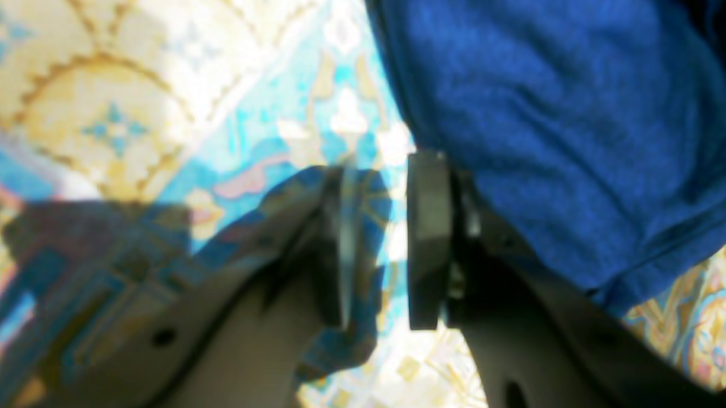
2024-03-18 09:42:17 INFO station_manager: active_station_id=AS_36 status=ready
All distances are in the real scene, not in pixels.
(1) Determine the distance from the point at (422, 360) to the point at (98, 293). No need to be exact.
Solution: 10 centimetres
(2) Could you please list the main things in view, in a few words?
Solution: Dark blue fabric, patterned surface, black gripper jaws
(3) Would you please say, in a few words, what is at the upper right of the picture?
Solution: A piece of dark blue fabric
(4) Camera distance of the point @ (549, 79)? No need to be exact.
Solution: 13 centimetres
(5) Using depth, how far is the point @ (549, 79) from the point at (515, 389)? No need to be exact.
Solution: 10 centimetres
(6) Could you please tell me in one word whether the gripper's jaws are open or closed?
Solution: Open
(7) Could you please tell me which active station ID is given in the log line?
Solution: AS_36
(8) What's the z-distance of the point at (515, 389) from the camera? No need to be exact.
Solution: 8 centimetres
